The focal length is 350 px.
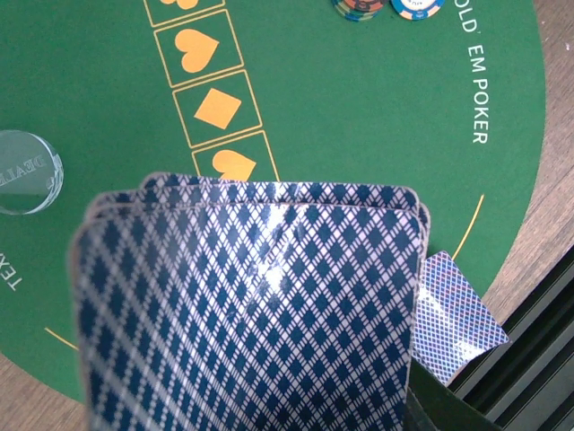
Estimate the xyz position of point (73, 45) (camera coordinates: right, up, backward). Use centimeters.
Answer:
(-15.7, 12.5, -25.1)

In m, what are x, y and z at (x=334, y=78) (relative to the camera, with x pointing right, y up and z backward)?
(0.032, 0.102, -0.255)

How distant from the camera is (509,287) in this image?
0.877 feet

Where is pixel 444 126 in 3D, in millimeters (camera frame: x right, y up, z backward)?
(113, 68, -257)

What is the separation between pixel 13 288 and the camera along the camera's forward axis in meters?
0.260

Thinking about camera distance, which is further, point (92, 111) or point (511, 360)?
point (92, 111)

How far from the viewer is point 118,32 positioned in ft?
0.824

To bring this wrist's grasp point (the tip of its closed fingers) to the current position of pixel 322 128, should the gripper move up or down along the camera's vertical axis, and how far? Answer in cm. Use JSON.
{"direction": "up", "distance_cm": 10.0}

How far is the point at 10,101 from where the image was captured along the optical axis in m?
0.253

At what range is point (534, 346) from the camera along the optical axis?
0.276 metres

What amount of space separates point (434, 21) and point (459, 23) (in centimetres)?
1.9

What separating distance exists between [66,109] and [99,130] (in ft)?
0.092

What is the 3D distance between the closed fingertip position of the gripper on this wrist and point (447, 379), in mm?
222

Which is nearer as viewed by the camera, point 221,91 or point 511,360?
point 511,360

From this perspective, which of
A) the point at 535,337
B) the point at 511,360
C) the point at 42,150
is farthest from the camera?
the point at 535,337

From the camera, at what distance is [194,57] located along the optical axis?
25.3 centimetres

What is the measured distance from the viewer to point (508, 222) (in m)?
0.262

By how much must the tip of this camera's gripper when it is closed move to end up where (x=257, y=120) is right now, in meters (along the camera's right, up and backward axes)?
(-0.024, 0.106, -0.161)

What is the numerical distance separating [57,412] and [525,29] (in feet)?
1.101

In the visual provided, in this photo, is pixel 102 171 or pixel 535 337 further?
pixel 535 337

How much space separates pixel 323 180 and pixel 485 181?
0.122m

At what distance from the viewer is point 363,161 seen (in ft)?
0.847

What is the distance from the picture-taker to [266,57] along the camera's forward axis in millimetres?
253

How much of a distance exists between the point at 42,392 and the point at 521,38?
0.331 metres

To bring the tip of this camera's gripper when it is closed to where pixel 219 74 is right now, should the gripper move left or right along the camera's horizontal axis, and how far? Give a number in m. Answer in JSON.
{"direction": "left", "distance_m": 0.052}

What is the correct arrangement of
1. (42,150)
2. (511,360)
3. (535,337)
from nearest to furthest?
(511,360)
(42,150)
(535,337)

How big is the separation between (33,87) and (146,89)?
0.082 meters
